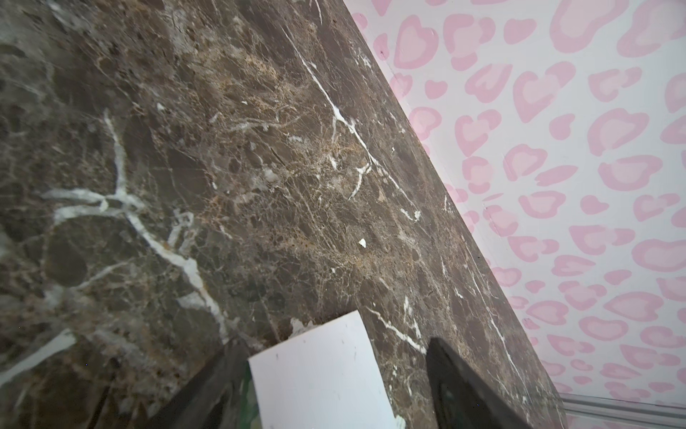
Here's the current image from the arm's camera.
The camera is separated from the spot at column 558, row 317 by 53.8 cm.
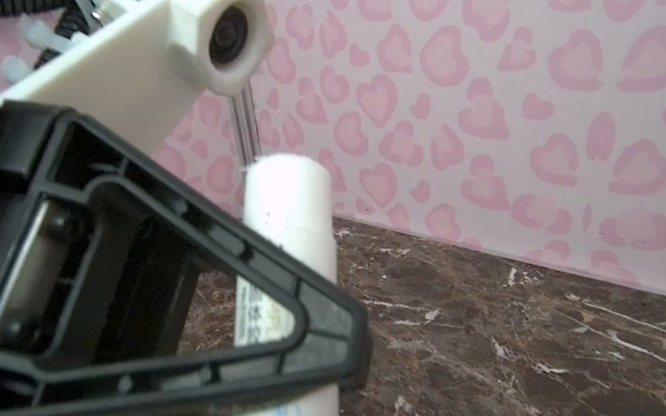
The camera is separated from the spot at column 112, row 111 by 13.6 cm.
